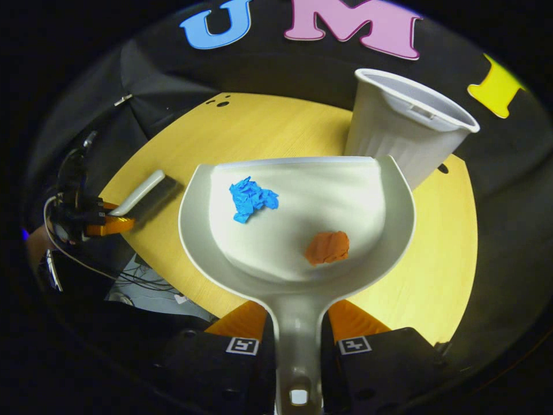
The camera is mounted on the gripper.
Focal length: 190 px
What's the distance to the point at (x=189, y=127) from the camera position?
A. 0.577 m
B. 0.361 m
A. 0.577 m
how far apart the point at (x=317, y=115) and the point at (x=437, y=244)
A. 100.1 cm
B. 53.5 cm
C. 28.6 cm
B. 53.5 cm
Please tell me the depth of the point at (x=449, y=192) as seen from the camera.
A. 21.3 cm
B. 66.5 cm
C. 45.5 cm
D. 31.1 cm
D. 31.1 cm
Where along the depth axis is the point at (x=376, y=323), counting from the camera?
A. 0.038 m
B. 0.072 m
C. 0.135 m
B. 0.072 m
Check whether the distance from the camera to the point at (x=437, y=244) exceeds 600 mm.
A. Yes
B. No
B. No
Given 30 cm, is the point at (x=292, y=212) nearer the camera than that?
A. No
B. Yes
B. Yes
